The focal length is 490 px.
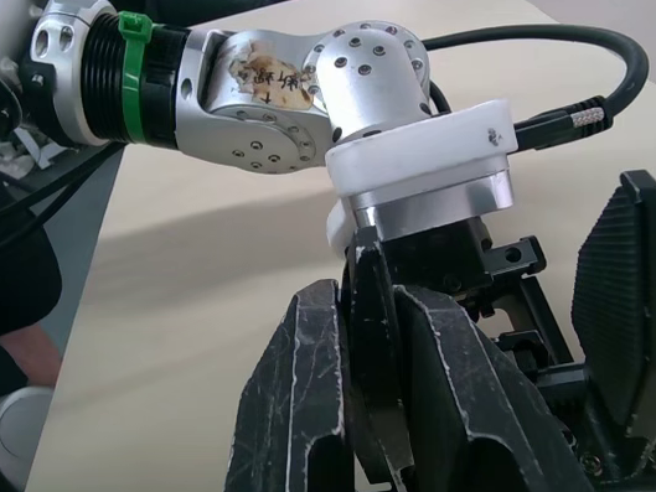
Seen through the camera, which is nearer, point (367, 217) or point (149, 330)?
point (367, 217)

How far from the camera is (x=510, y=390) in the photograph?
0.063 meters

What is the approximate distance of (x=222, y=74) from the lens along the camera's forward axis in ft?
0.725

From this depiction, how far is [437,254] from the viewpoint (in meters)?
0.147

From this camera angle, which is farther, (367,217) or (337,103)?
(337,103)

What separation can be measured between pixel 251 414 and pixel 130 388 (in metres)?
0.196

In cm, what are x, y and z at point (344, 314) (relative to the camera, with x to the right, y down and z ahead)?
(0.3, 1.1, 8.1)

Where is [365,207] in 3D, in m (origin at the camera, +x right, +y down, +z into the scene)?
(0.010, -0.011, 0.138)

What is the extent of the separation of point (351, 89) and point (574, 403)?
0.445 feet

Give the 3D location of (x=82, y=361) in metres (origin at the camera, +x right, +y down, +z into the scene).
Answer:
(-0.128, 0.060, 0.255)

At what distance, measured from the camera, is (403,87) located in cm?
18.9

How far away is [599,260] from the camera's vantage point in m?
0.097

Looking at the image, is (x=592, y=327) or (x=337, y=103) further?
(x=337, y=103)

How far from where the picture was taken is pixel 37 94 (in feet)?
0.723

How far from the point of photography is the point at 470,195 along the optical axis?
0.445ft

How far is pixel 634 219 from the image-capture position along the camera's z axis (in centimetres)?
8.3

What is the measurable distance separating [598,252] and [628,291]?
1.2 centimetres

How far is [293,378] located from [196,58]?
0.635ft

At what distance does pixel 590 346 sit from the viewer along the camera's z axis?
11.1cm

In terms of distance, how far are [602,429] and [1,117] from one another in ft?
0.852

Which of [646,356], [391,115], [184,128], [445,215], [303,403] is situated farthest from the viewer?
[184,128]

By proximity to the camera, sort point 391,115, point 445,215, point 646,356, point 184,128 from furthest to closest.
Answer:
point 184,128, point 391,115, point 445,215, point 646,356
